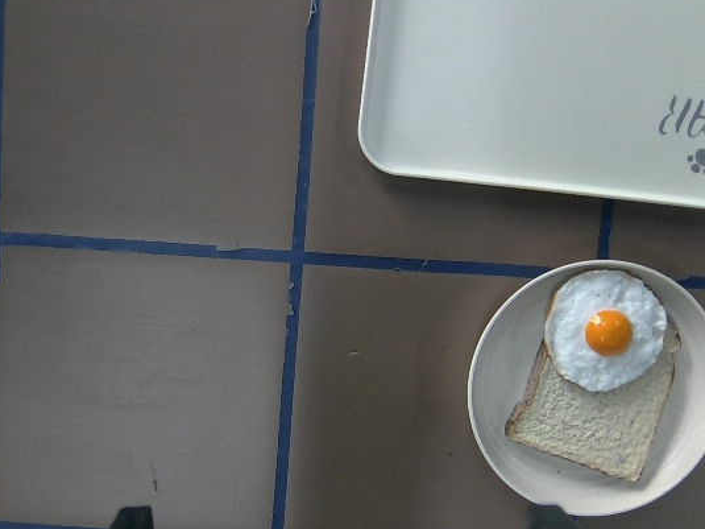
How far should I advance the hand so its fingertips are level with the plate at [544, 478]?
31.3 centimetres
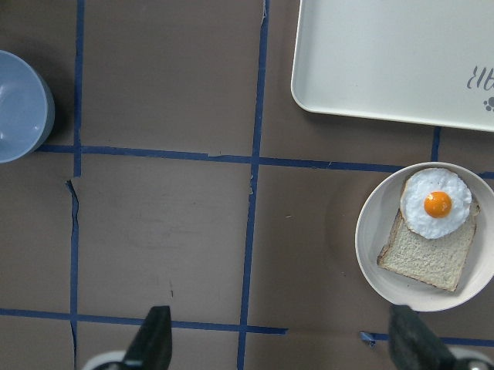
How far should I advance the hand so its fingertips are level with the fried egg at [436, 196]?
29.3 centimetres
